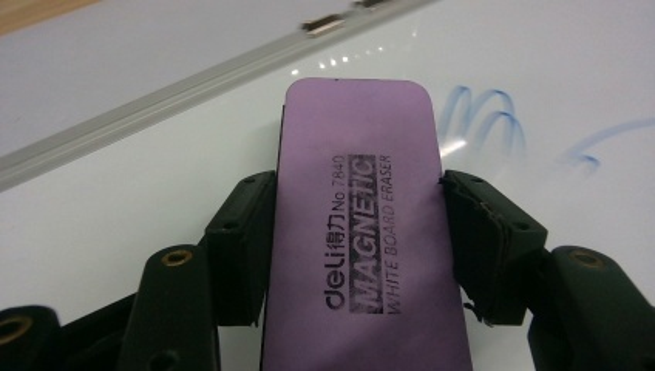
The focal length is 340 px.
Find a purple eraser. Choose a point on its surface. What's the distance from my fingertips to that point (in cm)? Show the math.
Where the fingertips would meet: at (356, 208), depth ≈ 11.4 cm
Purple eraser: at (365, 313), depth ≈ 7.6 cm
Forward = object depth - fingertip depth = 7.6 - 11.4 = -3.8 cm
Right of the fingertips ≈ -0.1 cm
Down from the fingertips ≈ 2.2 cm
Distance = sqrt(forward^2 + right^2 + down^2) = sqrt((-3.8)^2 + (-0.1)^2 + 2.2^2) = 4.4 cm
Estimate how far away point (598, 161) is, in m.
0.132
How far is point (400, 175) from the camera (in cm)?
9.1
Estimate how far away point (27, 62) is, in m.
0.191
